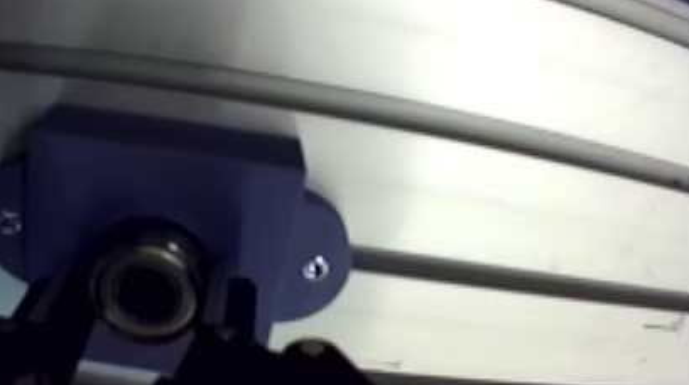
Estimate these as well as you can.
How far back from the lens is the point at (48, 49)?
A) 173 mm
B) 1572 mm
C) 361 mm
D) 753 mm
Answer: A) 173 mm
What's the depth to the point at (80, 171)?
A) 76 mm
B) 111 mm
C) 162 mm
Answer: C) 162 mm
Calculate the distance from the point at (26, 19) to the point at (520, 321).
A) 196 mm
B) 68 mm
C) 115 mm
Answer: A) 196 mm
What depth does the camera see the point at (272, 169) at?
A) 101 mm
B) 475 mm
C) 169 mm
D) 284 mm
Answer: C) 169 mm
Has the point at (520, 321) got more than 100 mm of space between it and the camera?
A) No
B) Yes
Answer: B) Yes
